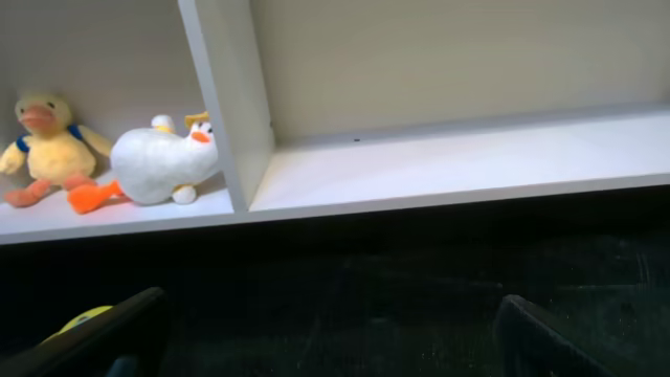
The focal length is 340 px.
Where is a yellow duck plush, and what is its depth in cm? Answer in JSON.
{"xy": [43, 147], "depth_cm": 39.3}
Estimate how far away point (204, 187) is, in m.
0.365
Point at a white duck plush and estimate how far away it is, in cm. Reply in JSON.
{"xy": [157, 162], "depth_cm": 32.4}
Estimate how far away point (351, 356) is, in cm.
27.2
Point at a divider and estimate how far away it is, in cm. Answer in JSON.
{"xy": [226, 105], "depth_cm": 28.7}
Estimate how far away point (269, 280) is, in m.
0.364
